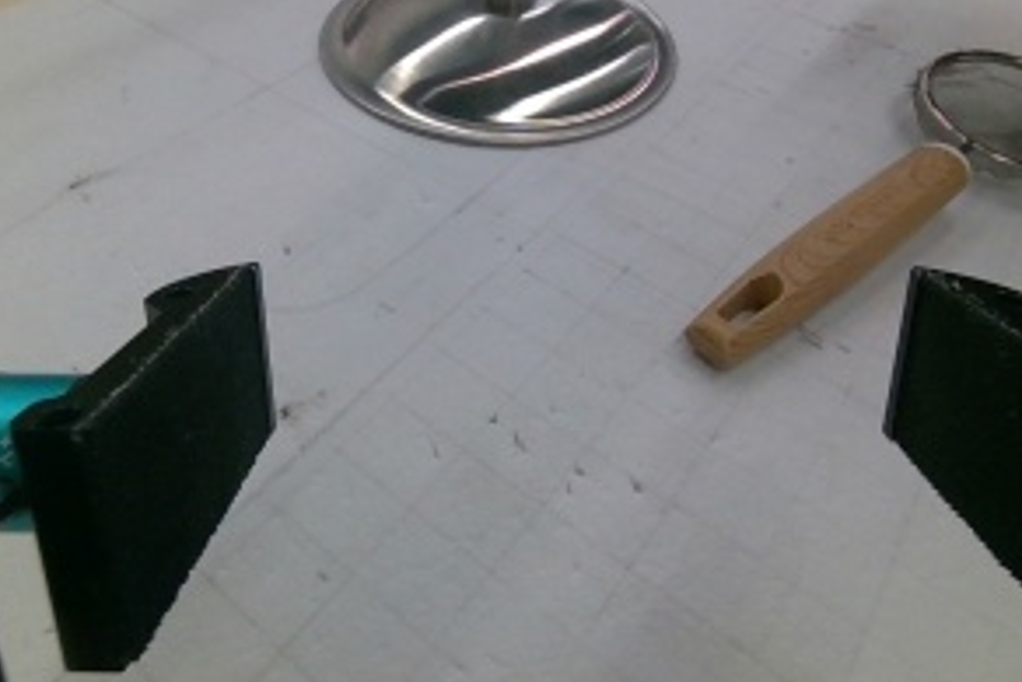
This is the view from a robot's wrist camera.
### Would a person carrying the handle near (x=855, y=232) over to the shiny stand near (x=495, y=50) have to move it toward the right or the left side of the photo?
left

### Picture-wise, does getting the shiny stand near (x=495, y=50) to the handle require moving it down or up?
down

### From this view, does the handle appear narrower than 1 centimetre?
No.

